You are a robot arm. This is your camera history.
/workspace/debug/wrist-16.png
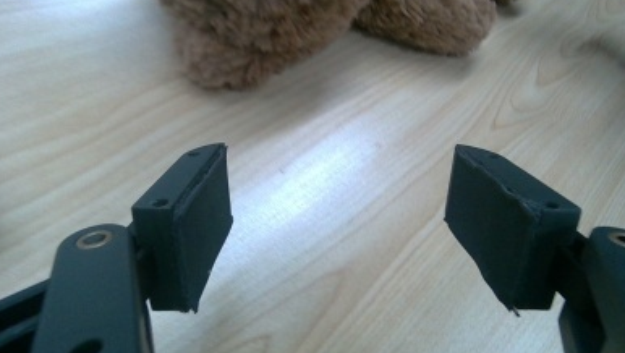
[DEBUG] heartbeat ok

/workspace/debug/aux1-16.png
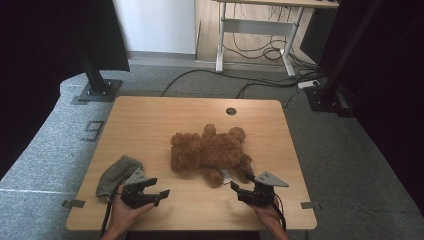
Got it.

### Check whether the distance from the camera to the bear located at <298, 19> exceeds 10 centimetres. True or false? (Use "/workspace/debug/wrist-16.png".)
True

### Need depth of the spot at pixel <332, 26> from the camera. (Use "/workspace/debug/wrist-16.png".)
The spot at pixel <332, 26> lies at roughly 18.4 centimetres from the camera.

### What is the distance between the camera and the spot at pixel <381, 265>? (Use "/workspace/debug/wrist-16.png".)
The spot at pixel <381, 265> lies at roughly 15.5 centimetres from the camera.

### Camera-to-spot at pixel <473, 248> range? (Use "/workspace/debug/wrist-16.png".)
Along the camera's viewing axis, the spot at pixel <473, 248> is 9.7 centimetres out.

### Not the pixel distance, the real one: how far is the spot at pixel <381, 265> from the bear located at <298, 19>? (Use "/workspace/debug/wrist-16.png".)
The 3D distance between the spot at pixel <381, 265> and the bear located at <298, 19> comes to 12.4 centimetres.

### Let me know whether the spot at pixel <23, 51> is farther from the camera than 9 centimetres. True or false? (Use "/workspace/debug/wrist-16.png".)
True

